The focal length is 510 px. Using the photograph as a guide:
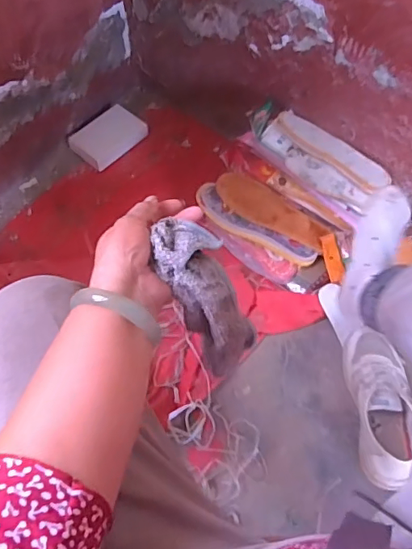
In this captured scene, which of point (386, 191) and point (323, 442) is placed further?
point (323, 442)

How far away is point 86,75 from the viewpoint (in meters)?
1.067

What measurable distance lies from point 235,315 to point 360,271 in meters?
0.378

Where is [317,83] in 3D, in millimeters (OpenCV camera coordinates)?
(201, -347, 893)

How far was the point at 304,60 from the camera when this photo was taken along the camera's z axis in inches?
34.25

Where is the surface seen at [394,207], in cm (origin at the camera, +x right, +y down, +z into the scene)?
(28.7, -10.3, 77.5)

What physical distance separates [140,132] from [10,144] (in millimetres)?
295

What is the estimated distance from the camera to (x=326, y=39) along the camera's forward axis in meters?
0.810

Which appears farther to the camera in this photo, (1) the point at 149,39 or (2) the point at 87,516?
(1) the point at 149,39

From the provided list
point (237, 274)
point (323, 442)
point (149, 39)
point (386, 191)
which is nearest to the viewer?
point (386, 191)

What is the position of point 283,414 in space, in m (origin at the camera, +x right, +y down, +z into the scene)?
(0.130, 0.233, 0.887)

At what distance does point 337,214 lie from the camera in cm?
95.2

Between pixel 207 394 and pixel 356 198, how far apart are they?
434 millimetres

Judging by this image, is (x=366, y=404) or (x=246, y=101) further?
(x=246, y=101)

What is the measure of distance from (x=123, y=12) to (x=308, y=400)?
0.859 meters

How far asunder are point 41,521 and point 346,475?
64.1 centimetres

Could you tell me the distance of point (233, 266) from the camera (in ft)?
3.247

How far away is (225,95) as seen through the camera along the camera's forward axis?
1079mm

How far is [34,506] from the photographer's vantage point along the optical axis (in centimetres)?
29.0

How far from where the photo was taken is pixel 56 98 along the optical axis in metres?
1.023

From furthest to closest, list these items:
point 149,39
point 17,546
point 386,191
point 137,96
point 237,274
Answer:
1. point 137,96
2. point 149,39
3. point 237,274
4. point 386,191
5. point 17,546

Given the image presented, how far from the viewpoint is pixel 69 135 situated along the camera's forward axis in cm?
110.4

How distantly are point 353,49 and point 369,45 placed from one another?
0.029m
